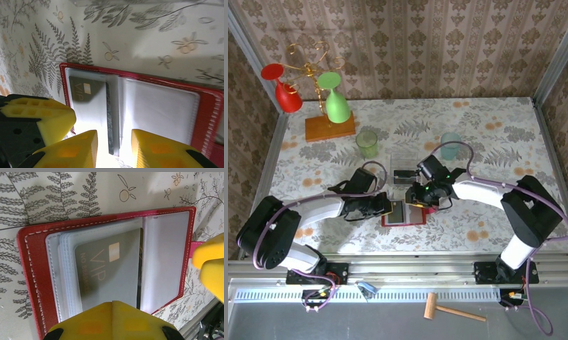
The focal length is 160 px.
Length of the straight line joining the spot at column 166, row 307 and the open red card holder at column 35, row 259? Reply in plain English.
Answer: It comes to 17.5 cm.
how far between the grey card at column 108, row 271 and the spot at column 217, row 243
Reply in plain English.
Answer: roughly 8.4 cm
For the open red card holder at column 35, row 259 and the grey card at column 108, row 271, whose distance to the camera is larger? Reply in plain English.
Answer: The grey card is the more distant one.
